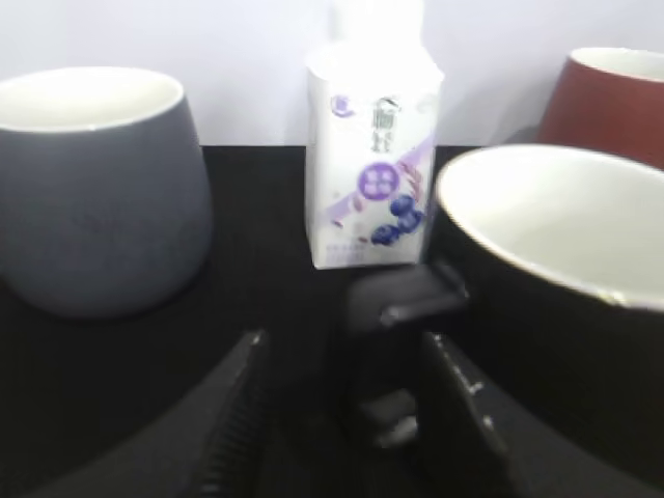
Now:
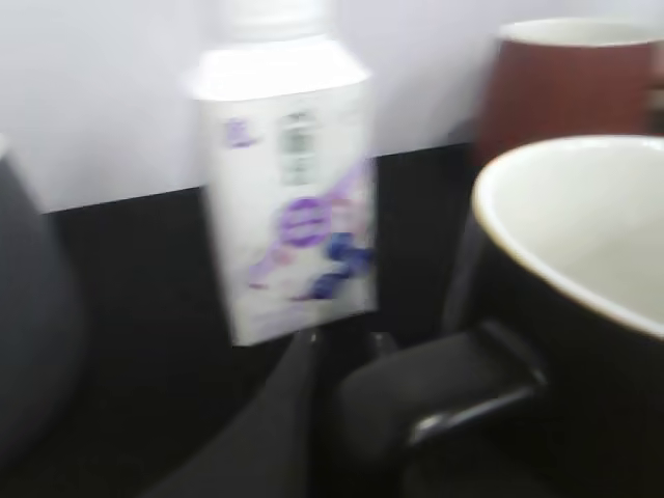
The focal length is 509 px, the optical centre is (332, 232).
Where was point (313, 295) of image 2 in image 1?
[375, 239]
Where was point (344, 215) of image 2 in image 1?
[409, 182]
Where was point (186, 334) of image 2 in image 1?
[276, 252]
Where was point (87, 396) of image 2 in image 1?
[207, 278]
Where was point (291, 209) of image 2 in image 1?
[370, 169]
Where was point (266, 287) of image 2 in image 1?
[342, 225]
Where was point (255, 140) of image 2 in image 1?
[355, 114]
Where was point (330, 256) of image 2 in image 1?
[392, 212]
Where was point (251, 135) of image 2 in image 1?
[352, 110]
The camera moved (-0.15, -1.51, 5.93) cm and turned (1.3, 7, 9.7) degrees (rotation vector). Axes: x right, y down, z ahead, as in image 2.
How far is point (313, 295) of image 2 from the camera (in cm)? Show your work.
Match in image 1: (375, 239)
Lens distortion: small
Without the rotation = (375, 239) rotated by (-1.3, -7, -9.7) degrees = (315, 248)
Parallax in y = 248 - 295 = -47 px
Pixels from centre = 248 - 232 = 16 px
Depth = (focal length · move down - pixels from centre · move ahead) / parallax = (509 · (-1.51) - 16 · 5.93) / (-47) = (-768.59 - 94.88) / (-47) = -863.47 / (-47) = 18.4 cm
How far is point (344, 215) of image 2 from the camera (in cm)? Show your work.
Match in image 1: (409, 182)
Lens distortion: small
Without the rotation = (409, 182) rotated by (-1.3, -7, -9.7) degrees = (338, 187)
Parallax in y = 187 - 215 = -28 px
Pixels from centre = 187 - 232 = -45 px
Depth = (focal length · move down - pixels from centre · move ahead) / parallax = (509 · (-1.51) - (-45) · 5.93) / (-28) = (-768.59 - (-266.85)) / (-28) = -501.74 / (-28) = 17.9 cm
